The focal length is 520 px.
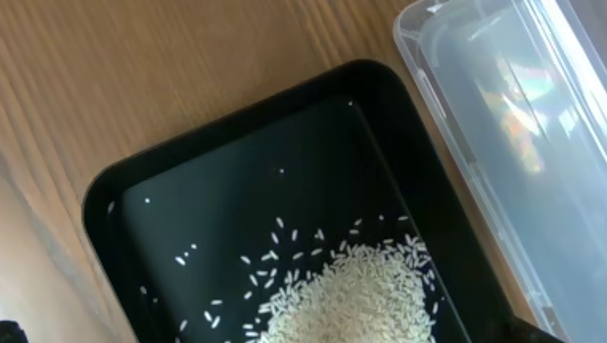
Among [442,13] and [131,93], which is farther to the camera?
[442,13]

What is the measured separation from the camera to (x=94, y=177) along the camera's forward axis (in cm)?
27.2

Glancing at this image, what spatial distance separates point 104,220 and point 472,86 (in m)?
0.23

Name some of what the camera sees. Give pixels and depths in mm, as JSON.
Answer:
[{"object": "black tray", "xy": [123, 217], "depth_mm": 273}]

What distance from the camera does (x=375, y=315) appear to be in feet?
1.02

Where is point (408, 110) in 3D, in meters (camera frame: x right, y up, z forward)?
(0.057, 0.034, 0.295)

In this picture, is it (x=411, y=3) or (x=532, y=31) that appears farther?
(x=411, y=3)

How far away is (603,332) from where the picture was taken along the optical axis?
33.2 centimetres

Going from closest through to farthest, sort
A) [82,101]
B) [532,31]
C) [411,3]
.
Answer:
[532,31]
[82,101]
[411,3]

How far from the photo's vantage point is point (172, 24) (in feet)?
0.97

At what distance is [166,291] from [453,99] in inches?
8.46

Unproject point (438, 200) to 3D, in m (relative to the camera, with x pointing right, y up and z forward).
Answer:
(0.078, -0.017, 0.312)

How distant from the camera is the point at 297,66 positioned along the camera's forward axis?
320 mm

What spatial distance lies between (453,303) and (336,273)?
3.14 inches

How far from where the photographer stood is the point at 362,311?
0.31 m

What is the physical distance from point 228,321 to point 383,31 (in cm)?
20.6

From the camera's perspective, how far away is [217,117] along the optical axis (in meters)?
0.30

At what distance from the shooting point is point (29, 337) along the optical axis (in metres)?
0.25
